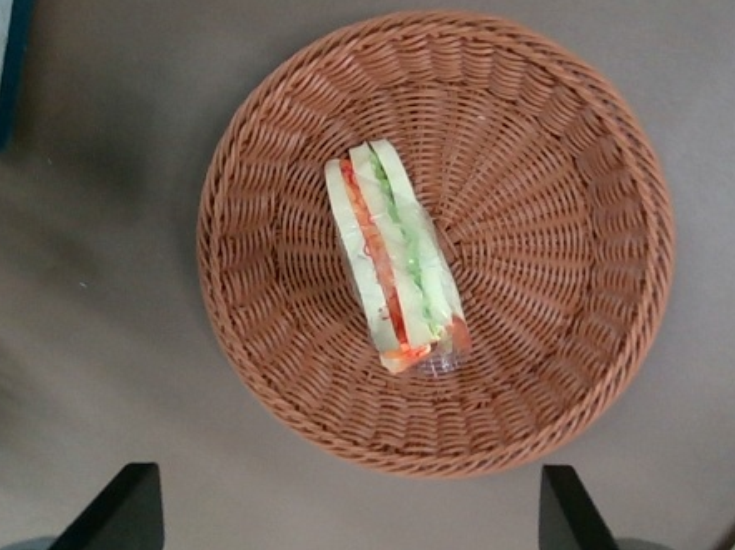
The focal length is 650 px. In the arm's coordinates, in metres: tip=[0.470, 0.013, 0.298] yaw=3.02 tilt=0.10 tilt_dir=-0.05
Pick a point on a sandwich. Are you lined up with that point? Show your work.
Sandwich: at (404, 283)
Going straight down, the gripper lands at: (413, 308)
Offset right in the image ≈ -0.005 m
Offset up in the image ≈ 0.011 m
Image right, in the arm's axes = (cos(yaw), sin(yaw)) = (cos(3.02), sin(3.02)) = (-0.993, 0.121)
Image up, in the arm's axes = (-sin(yaw), cos(yaw)) = (-0.121, -0.993)
Move = offset right * image right + offset up * image up = -0.005 * (-0.993, 0.121) + 0.011 * (-0.121, -0.993) = (0.004, -0.012) m
Target = tip + move = (0.470, 0.013) + (0.004, -0.012) = (0.474, 0.001) m
Distance to move = sqrt(0.004^2 + (-0.012)^2) = 0.013 m
Lined up (within 0.02 m)? 0.013 < 0.02, so yes
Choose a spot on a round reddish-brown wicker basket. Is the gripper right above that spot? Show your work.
Round reddish-brown wicker basket: at (534, 168)
Going straight down, the gripper lands at: (413, 308)
Offset right in the image ≈ 0.070 m
Offset up in the image ≈ 0.070 m
Image right, in the arm's axes = (cos(yaw), sin(yaw)) = (cos(3.02), sin(3.02)) = (-0.993, 0.121)
Image up, in the arm's axes = (-sin(yaw), cos(yaw)) = (-0.121, -0.993)
Move = offset right * image right + offset up * image up = 0.070 * (-0.993, 0.121) + 0.070 * (-0.121, -0.993) = (-0.078, -0.061) m
Target = tip + move = (0.470, 0.013) + (-0.078, -0.061) = (0.392, -0.048) m
Distance to move = sqrt((-0.078)^2 + (-0.061)^2) = 0.099 m
Lined up (within 0.02 m)? 0.099 >= 0.02, so no
